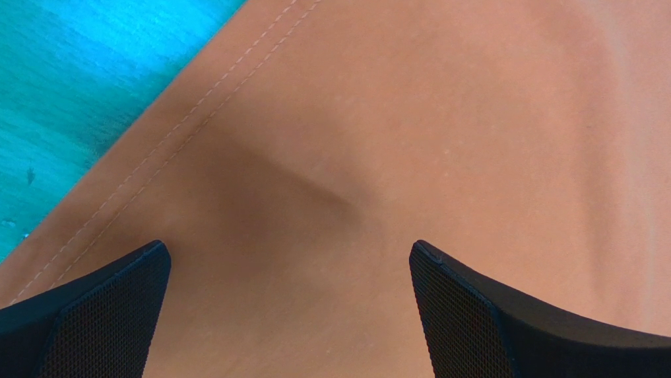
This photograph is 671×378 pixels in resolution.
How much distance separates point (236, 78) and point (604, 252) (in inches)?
8.06

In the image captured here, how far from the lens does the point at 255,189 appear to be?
0.158 m

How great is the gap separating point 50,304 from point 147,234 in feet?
0.211

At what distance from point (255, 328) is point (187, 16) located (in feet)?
0.389

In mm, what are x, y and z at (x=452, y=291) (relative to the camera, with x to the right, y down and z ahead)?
(29, 26, 110)

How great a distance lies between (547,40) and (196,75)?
14.5cm

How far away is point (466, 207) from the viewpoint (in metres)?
0.193

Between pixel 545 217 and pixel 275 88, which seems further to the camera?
pixel 545 217

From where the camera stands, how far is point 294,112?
15.7cm

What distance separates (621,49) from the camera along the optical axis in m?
0.201

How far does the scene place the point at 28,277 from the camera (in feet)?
0.453

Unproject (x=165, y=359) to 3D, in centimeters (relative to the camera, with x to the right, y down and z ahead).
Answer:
(-6.6, 6.6, 16.0)

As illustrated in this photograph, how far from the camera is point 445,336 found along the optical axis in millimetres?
115

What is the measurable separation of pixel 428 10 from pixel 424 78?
25 mm

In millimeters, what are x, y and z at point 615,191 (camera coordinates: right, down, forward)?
(139, 1, 222)

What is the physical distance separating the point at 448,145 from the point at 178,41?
112mm

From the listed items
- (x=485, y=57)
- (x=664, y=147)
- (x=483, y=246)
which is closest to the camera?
(x=485, y=57)

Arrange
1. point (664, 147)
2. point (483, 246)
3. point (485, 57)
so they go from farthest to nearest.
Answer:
point (664, 147)
point (483, 246)
point (485, 57)

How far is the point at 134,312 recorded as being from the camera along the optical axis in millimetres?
116

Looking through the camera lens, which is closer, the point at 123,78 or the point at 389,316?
the point at 123,78

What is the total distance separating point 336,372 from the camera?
188mm

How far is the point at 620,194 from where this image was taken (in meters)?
0.224

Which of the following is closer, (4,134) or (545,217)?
(4,134)
